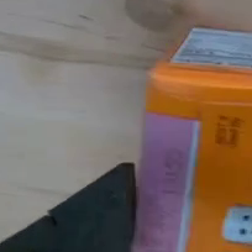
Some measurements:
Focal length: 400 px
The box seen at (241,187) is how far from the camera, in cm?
8.8
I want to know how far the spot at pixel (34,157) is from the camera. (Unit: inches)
9.4
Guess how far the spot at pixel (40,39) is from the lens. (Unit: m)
0.216
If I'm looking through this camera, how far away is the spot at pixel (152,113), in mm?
87
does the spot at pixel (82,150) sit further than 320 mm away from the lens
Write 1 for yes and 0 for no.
0
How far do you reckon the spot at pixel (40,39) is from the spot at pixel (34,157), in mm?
68
